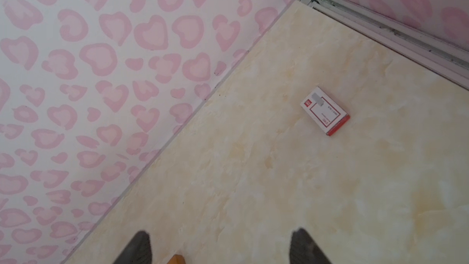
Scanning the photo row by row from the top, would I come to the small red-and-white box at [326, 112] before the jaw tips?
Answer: yes
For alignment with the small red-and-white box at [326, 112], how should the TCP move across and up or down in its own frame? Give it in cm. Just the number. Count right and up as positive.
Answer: 16.0, -10.4
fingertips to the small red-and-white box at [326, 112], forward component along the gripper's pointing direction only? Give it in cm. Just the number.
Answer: 27.4
